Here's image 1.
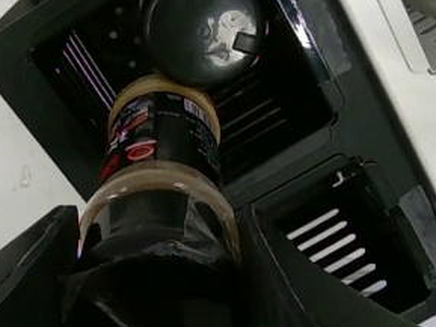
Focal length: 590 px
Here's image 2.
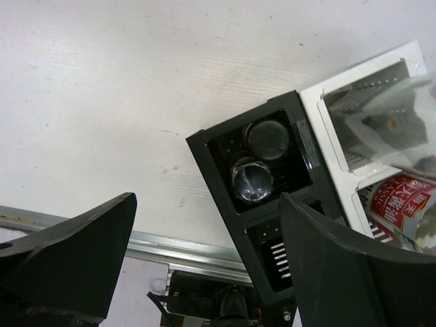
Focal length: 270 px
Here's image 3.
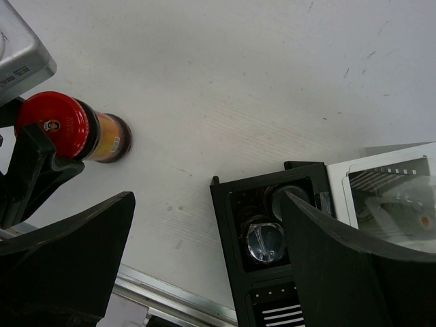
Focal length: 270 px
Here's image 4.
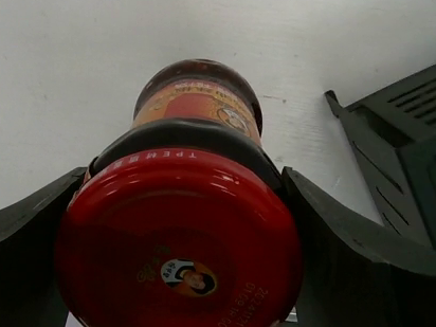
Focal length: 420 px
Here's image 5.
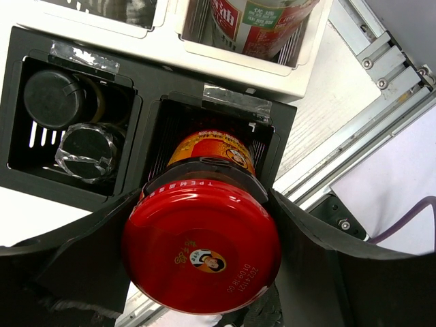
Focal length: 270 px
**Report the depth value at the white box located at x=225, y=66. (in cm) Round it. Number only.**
17

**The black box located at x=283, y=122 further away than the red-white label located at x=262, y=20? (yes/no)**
yes

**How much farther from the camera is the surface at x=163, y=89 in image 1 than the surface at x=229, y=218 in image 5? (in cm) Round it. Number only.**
10

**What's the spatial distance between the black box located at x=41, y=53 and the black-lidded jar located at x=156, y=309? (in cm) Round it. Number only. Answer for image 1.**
10

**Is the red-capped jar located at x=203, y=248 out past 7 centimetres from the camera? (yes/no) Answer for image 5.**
yes

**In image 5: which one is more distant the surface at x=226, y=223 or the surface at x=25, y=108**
surface at x=25, y=108

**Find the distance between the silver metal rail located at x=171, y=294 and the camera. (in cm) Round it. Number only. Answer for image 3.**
38

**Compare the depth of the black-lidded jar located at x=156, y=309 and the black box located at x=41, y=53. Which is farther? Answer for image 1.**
black box

